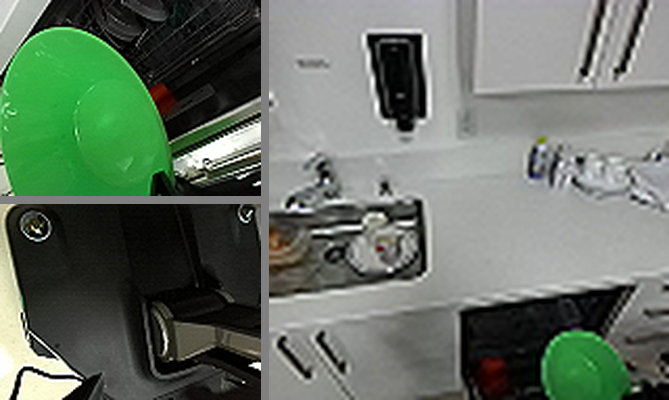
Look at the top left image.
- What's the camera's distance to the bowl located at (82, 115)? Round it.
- 20 cm
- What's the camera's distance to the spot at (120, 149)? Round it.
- 18 cm
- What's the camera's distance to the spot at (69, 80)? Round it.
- 19 cm
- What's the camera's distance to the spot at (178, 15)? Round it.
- 68 cm
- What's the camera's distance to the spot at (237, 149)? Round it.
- 19 cm
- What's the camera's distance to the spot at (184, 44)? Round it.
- 74 cm
